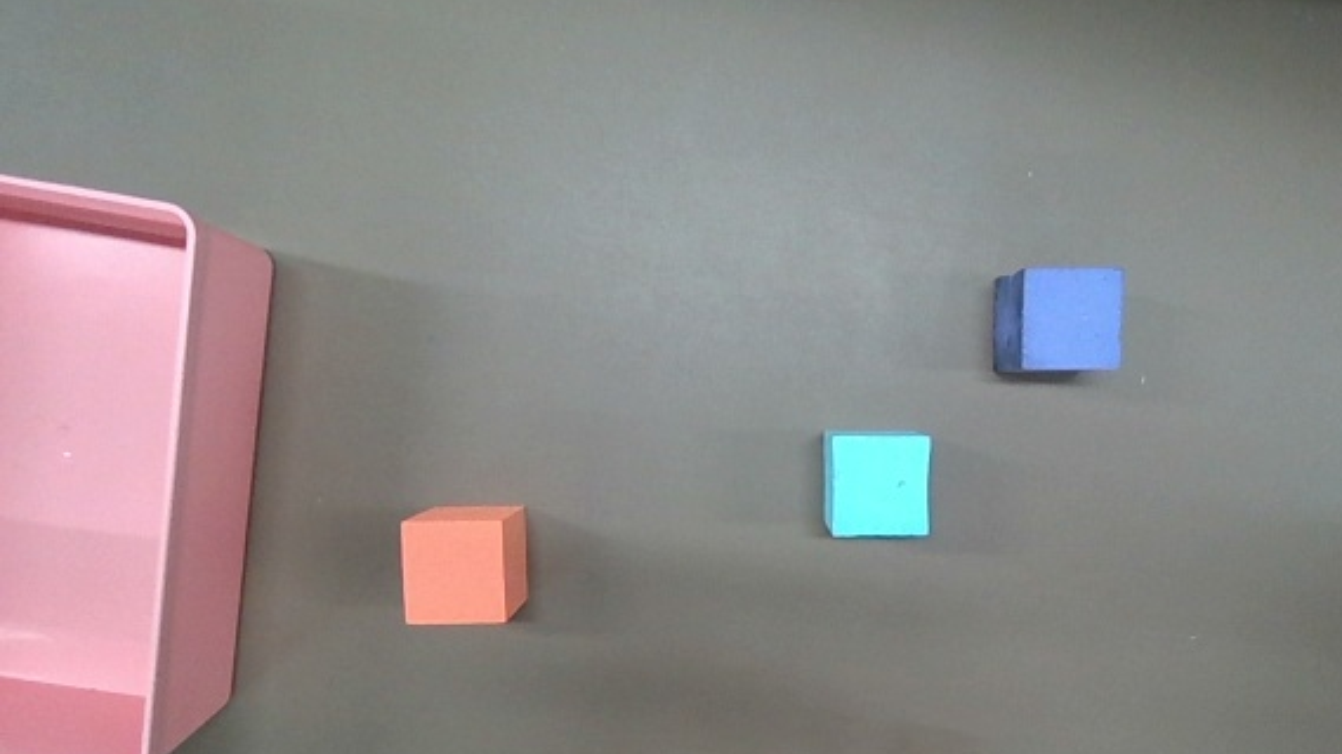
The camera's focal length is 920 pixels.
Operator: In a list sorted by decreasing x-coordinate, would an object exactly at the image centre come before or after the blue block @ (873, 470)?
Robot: after
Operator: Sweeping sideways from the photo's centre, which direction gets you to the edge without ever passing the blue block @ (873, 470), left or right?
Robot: left
